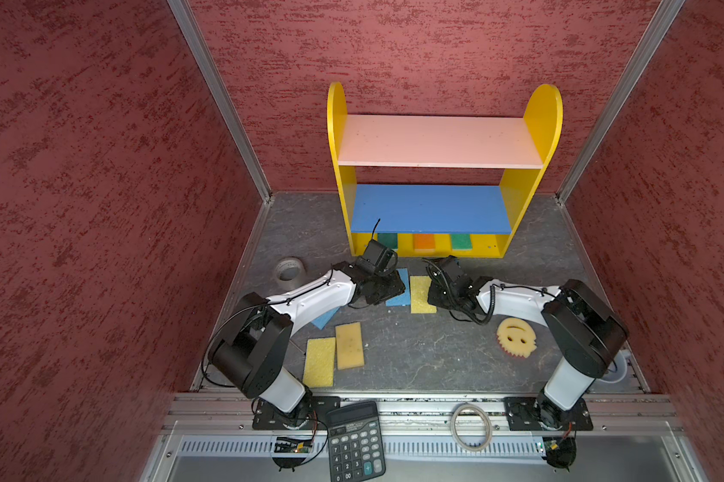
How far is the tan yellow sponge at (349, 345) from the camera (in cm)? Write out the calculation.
Edges: (347, 323), (351, 367)
Real size ≈ 11.4 cm
Size in pixels = √((351 − 347)² + (367 − 323)²) = 44 px
Focal length ≈ 310 px
Depth = focal length × real size / size in pixels = 310 × 11.4 / 44 = 80.3 cm
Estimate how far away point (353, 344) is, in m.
0.85
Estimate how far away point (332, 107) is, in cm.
67.5
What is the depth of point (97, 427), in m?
0.57
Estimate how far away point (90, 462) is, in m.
0.56
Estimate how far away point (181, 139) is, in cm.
79.4
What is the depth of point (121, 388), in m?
0.62
